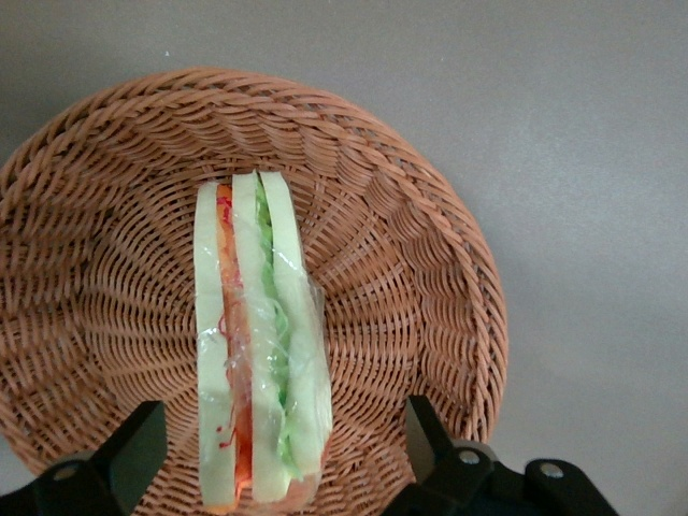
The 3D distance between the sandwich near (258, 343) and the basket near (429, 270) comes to 0.11 m.
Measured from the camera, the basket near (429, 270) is 0.23 m away.
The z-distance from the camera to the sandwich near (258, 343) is 0.17 m.
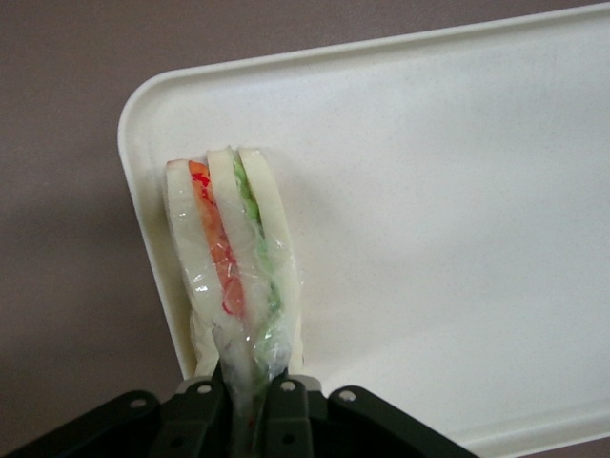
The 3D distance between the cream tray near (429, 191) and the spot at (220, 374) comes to 0.15 m.
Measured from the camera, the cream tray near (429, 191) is 0.21 m away.
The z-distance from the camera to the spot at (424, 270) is 0.22 m.
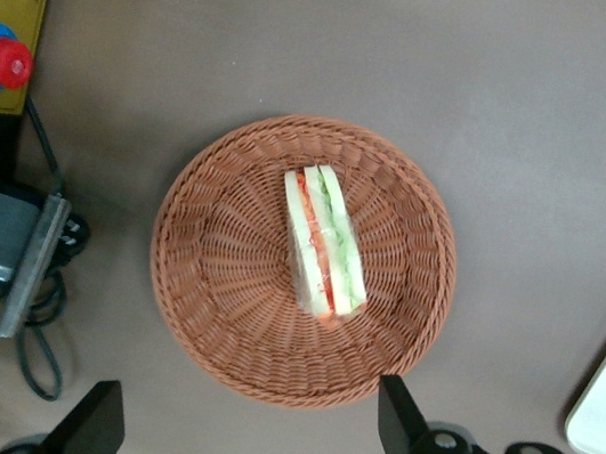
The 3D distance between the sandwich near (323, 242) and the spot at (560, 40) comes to 0.30 m.
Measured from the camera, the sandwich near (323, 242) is 0.38 m away.
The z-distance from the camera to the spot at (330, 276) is 0.36 m.
